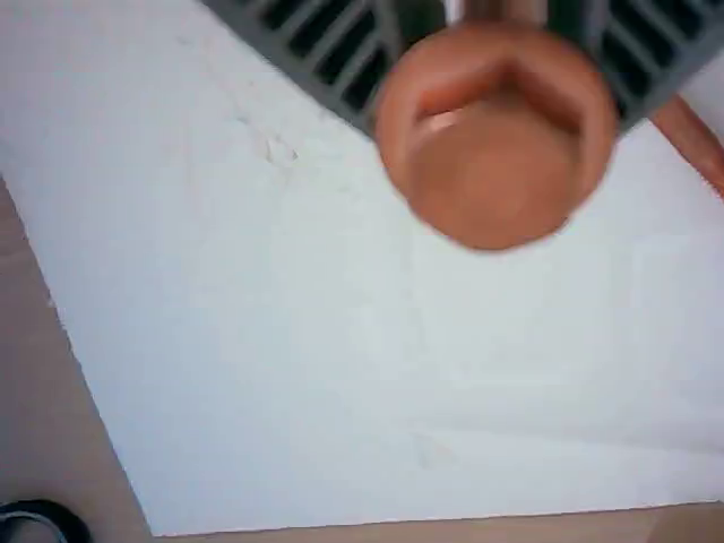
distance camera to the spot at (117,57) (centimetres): 21.9
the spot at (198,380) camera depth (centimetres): 25.4
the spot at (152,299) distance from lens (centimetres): 25.0
